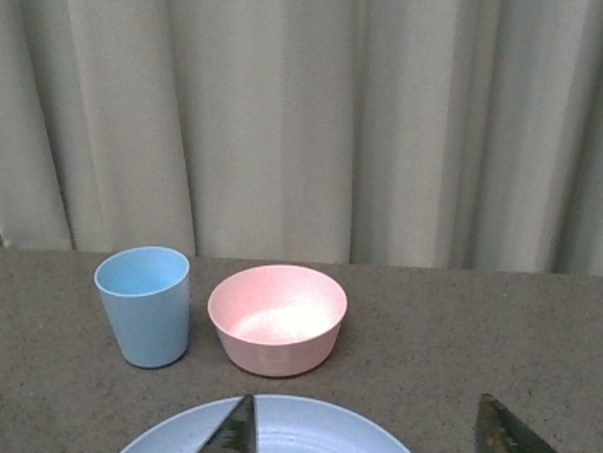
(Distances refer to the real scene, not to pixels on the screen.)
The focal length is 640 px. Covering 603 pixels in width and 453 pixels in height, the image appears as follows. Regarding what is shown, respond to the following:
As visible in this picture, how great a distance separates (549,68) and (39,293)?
541 mm

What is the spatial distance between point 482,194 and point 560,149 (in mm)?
96

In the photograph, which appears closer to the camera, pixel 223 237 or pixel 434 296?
pixel 434 296

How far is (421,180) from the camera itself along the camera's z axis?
2.129 ft

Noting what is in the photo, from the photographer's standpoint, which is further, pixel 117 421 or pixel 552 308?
pixel 552 308

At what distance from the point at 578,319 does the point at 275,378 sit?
0.294 m

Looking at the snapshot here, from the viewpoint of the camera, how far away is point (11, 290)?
64.9cm

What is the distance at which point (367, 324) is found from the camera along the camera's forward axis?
1.944ft

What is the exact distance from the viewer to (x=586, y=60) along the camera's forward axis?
1.912 feet

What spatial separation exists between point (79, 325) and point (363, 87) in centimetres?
35.7

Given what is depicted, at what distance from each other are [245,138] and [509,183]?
27.4cm

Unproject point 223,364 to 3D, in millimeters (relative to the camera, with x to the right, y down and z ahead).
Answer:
(-67, 119, 543)

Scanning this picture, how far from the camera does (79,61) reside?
598 millimetres

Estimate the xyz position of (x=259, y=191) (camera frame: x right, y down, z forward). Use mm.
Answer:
(-43, -36, 663)

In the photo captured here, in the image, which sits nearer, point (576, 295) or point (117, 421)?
point (117, 421)

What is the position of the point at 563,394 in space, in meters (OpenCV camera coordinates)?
(0.211, 0.135, 0.502)

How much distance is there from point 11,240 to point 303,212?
0.338m

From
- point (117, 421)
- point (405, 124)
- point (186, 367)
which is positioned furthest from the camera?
point (405, 124)

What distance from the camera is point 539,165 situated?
634 millimetres

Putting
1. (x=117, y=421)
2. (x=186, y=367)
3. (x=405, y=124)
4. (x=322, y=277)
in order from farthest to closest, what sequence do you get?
(x=405, y=124), (x=322, y=277), (x=186, y=367), (x=117, y=421)

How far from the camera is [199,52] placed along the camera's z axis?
24.18 inches

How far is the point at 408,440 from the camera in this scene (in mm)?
460

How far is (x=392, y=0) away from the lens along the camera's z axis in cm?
58.7
